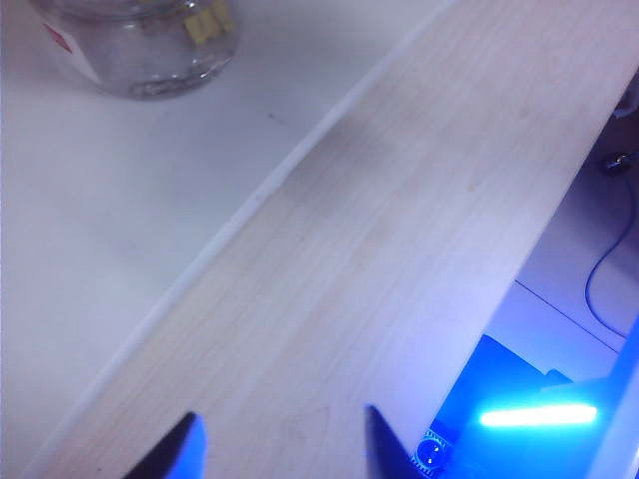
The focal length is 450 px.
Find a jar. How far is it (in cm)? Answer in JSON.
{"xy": [141, 49], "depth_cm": 25.1}
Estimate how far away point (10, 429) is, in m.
0.196
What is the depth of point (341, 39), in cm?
26.9
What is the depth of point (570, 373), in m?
1.099
